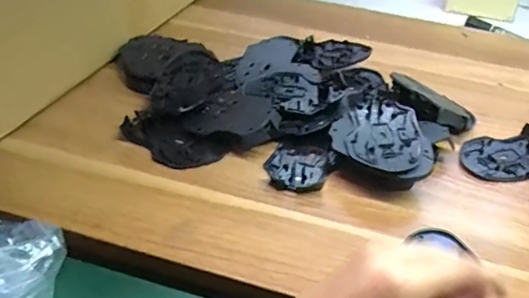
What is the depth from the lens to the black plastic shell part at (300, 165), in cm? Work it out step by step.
Opposite edges: (263, 166), (332, 170)
True size across the line of sight ≈ 7.1 cm
Apparent size = √((332 - 263)² + (170 - 166)²) = 69 px
Focal length ≈ 490 px
Depth = focal length · true size / apparent size = 490 · 7.1 / 69 = 50.4 cm
